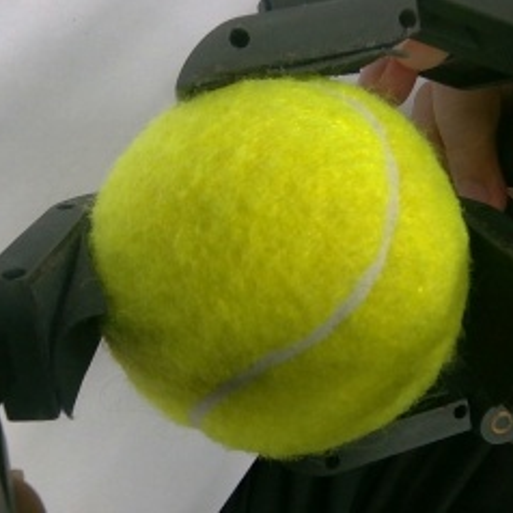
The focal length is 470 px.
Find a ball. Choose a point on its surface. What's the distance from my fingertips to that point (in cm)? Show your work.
Where the fingertips would meet: pixel (268, 234), depth ≈ 10.8 cm
Ball: pixel (276, 264), depth ≈ 6.8 cm
Ahead = object depth - fingertip depth = 6.8 - 10.8 = -4.0 cm
Right of the fingertips ≈ -0.1 cm
Down from the fingertips ≈ 0.6 cm
Straight-line distance = √(ahead² + right² + down²) = √((-4.0)² + (-0.1)² + 0.6²) = 4.0 cm
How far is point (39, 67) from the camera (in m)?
0.155
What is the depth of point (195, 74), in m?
0.073
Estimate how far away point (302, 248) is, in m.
0.068
